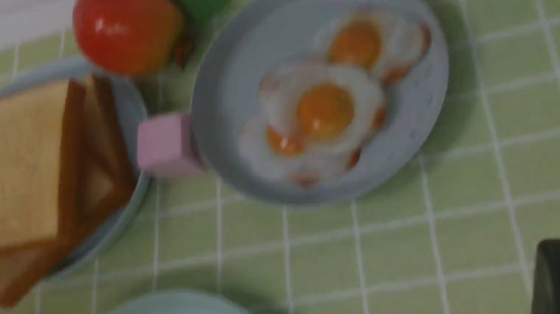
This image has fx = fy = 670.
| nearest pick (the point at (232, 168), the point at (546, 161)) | The point at (546, 161). |
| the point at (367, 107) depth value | 43.2 centimeters. |
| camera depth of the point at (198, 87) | 48.7 centimeters. |
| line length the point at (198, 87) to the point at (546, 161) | 24.6 centimeters. |
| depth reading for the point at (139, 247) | 48.4 centimeters. |
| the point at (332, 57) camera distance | 46.4 centimeters. |
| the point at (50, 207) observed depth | 43.9 centimeters. |
